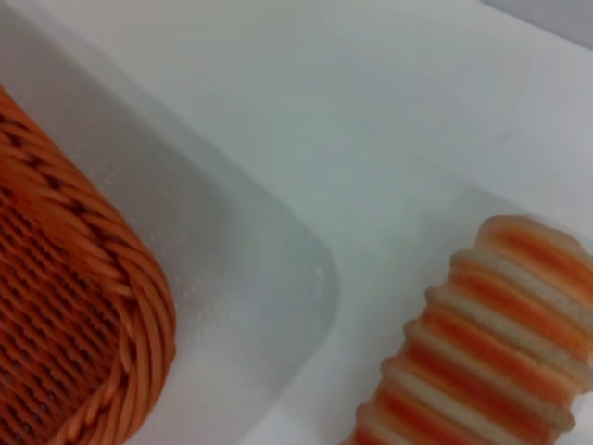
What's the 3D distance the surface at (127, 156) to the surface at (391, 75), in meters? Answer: 0.132
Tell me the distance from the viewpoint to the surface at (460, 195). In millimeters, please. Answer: 235
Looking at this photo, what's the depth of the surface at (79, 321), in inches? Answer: 9.8
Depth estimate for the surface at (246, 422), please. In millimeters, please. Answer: 229
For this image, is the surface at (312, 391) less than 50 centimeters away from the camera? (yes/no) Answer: Yes.
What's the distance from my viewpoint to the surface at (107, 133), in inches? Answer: 11.1
